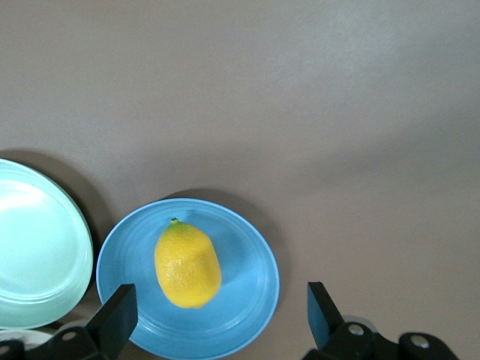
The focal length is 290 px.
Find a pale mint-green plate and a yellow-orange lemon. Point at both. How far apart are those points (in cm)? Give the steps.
Pale mint-green plate: pixel (30, 248), depth ≈ 32.3 cm
Yellow-orange lemon: pixel (187, 262), depth ≈ 27.2 cm
Gap across the image ≈ 18.7 cm
Depth gap = 32.3 - 27.2 = 5.1 cm
Total distance = sqrt(gap across the image^2 + depth gap^2) = sqrt(18.7^2 + 5.1^2) = 19.4 cm
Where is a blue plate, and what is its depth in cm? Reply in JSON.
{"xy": [247, 262], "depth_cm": 32.1}
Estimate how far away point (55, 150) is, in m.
0.309
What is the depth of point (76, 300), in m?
0.320
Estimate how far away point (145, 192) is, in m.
0.317
